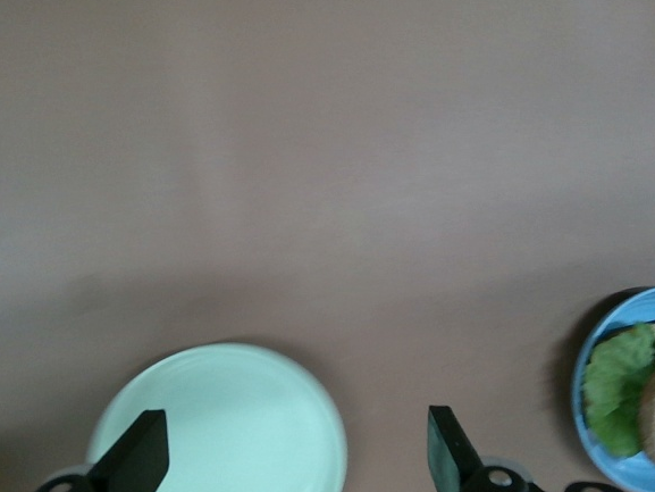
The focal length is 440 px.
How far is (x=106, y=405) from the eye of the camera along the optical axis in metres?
0.365

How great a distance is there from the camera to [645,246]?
0.423 metres

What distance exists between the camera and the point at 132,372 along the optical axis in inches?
14.43

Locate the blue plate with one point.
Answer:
(620, 480)

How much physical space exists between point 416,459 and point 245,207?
0.902 ft

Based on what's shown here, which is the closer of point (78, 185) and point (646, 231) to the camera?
point (78, 185)

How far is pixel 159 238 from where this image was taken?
1.203 ft

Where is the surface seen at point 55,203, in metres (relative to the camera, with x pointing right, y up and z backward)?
(-0.222, 0.034, -0.356)

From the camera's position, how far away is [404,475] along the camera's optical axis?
1.306 feet

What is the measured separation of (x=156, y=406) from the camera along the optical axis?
0.355 m

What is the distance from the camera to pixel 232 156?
14.67 inches

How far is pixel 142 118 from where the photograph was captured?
36.3 centimetres

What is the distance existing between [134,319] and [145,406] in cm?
7.0

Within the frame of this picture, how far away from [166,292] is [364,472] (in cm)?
23.8

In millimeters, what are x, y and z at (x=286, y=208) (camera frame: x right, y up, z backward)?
(-35, 32, -379)

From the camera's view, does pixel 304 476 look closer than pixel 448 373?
Yes

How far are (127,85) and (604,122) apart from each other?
430 millimetres
